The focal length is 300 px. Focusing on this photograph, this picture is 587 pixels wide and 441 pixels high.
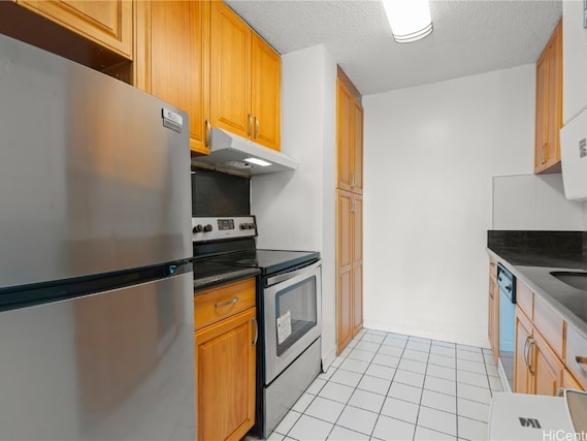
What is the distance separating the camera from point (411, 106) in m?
2.82

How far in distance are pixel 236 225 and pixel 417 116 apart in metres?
1.98

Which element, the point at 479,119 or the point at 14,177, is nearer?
the point at 14,177

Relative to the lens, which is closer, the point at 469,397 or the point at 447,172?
the point at 469,397

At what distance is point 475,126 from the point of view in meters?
2.59

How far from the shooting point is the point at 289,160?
2.01m

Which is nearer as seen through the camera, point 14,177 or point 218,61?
point 14,177

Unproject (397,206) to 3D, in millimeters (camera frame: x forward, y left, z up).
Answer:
(2876, -1008, 138)

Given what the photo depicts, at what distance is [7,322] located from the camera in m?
0.56

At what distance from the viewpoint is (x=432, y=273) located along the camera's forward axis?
274cm

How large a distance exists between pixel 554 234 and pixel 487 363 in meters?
1.13

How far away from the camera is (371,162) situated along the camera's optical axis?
9.79 ft

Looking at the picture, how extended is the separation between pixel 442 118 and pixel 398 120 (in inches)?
14.8

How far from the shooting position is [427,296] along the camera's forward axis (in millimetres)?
2765

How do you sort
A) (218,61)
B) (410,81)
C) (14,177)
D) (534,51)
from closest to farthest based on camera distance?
(14,177) → (218,61) → (534,51) → (410,81)

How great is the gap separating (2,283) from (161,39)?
1141 millimetres

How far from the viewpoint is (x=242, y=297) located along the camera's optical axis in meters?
1.40

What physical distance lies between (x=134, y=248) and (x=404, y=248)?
100 inches

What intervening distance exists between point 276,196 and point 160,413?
1.59 meters

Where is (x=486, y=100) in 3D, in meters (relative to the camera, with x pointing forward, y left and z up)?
(2.55, -1.66, 1.03)

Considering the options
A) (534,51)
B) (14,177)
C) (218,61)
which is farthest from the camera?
(534,51)

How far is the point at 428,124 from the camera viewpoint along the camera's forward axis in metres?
2.75

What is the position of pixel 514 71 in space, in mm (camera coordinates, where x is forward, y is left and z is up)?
(2446, -1824, 1225)
